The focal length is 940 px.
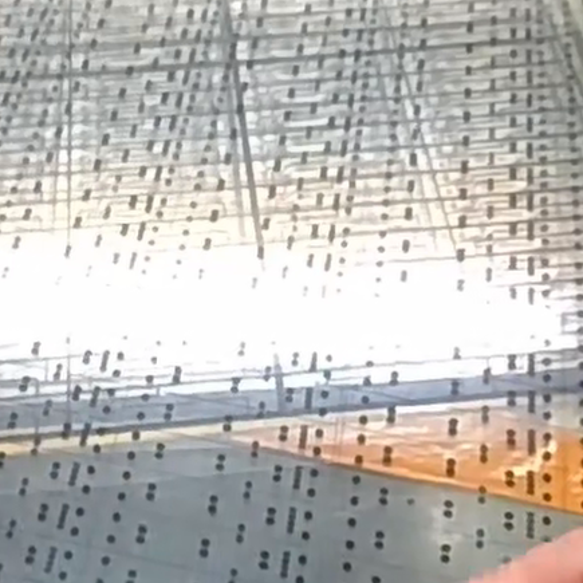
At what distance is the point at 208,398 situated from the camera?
0.904 feet

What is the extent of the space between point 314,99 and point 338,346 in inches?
3.81

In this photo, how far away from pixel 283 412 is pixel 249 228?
0.201ft

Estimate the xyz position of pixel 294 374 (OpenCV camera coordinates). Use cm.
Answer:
(0.0, 2.3, 28.0)

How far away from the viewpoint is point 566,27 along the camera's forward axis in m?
0.358

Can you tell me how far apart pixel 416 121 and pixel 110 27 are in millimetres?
121

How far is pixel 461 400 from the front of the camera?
0.281 metres

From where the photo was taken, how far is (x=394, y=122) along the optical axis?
329 mm

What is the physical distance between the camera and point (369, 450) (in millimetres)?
273

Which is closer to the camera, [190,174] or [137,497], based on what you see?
[137,497]

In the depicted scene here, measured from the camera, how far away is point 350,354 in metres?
0.284

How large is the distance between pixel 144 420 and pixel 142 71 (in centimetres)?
13.3

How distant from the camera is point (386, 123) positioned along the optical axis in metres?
0.328

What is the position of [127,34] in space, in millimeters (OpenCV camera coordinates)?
(-62, -98, 344)

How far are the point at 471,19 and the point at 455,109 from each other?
48 mm

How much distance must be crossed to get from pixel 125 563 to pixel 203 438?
0.038 m

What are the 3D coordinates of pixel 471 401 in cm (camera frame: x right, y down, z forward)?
(5.0, 3.0, 28.1)

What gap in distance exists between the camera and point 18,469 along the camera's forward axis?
10.41 inches

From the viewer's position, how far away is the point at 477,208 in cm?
31.3
